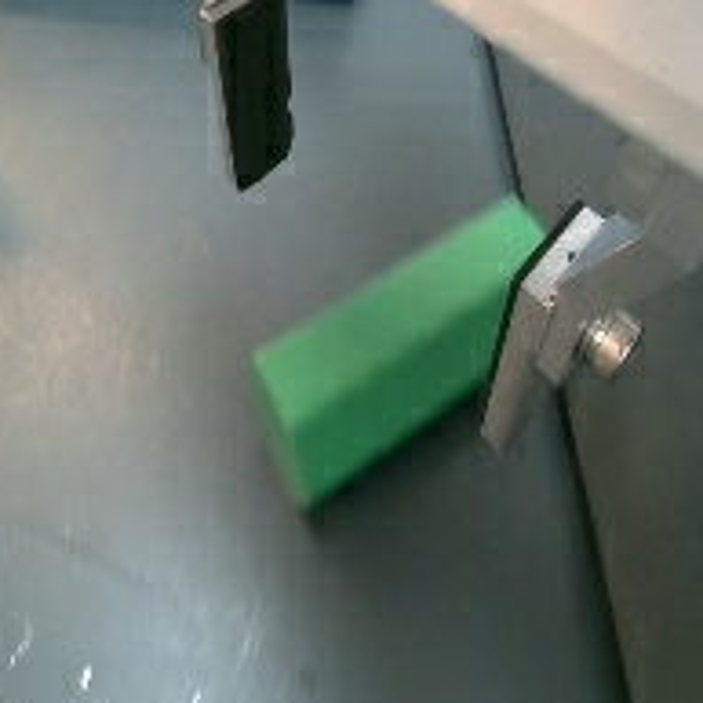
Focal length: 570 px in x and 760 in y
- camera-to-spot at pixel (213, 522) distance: 178 millimetres
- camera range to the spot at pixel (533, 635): 167 millimetres
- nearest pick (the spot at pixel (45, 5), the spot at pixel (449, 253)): the spot at pixel (449, 253)
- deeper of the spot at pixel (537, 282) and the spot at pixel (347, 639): the spot at pixel (347, 639)
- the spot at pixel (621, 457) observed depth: 174 millimetres
